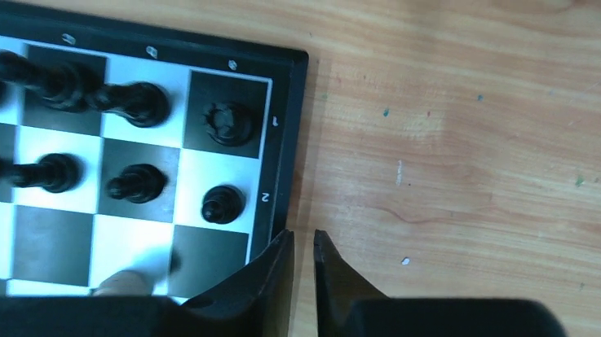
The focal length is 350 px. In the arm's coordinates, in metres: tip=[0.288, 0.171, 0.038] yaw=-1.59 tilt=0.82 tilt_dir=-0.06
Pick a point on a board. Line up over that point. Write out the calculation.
Board: at (57, 240)
Going straight down, the gripper lands at: (303, 233)
Error right in the picture ≈ -0.101 m
Error up in the picture ≈ 0.000 m
Picture right, in the arm's axes = (cos(yaw), sin(yaw)) = (cos(-1.59), sin(-1.59)) = (-0.019, -1.000)
Picture up, in the arm's axes = (-sin(yaw), cos(yaw)) = (1.000, -0.019)
Move = error right · picture right + error up · picture up = -0.101 · (-0.019, -1.000) + 0.000 · (1.000, -0.019) = (0.002, 0.101) m
Goal = tip + move = (0.288, 0.171) + (0.002, 0.101) = (0.290, 0.272) m
Length of the move = √(0.002² + 0.101²) = 0.101 m
Lined up to begin with (within 0.02 m)? 0.101 ≥ 0.02, so no
